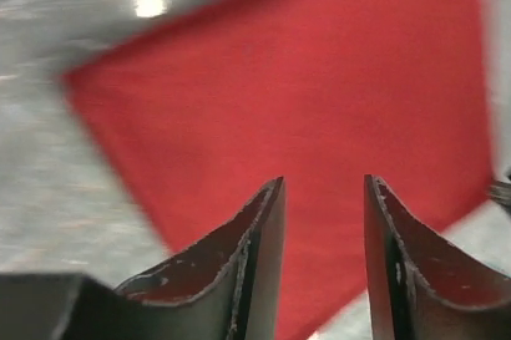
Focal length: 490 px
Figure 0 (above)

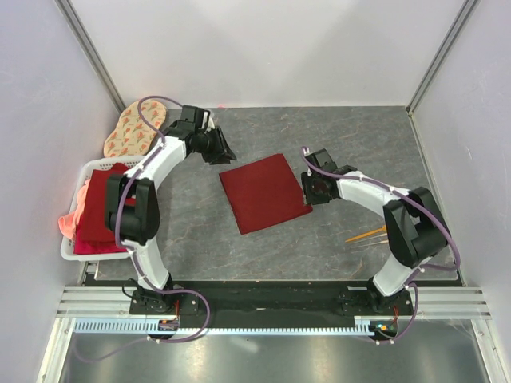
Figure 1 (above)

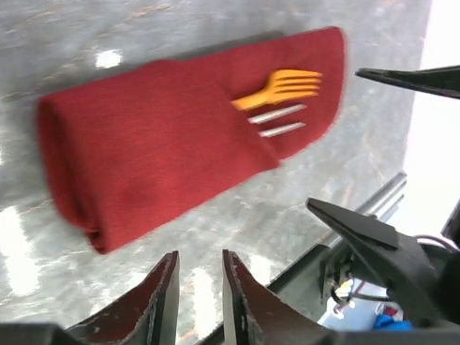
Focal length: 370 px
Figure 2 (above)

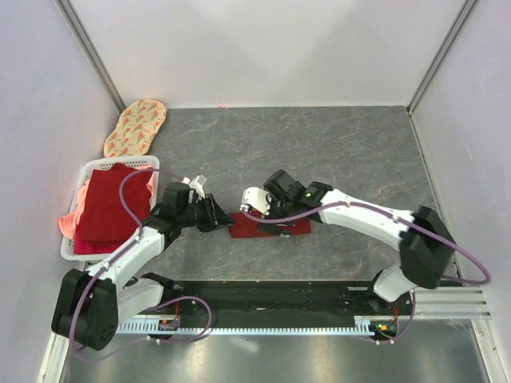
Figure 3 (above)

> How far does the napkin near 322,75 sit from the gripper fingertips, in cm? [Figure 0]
Straight-line range from the fingertips to the napkin near 322,75: 13.2 cm.
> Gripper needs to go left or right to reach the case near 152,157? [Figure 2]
Relative to the end effector, the case near 152,157 falls on the left.
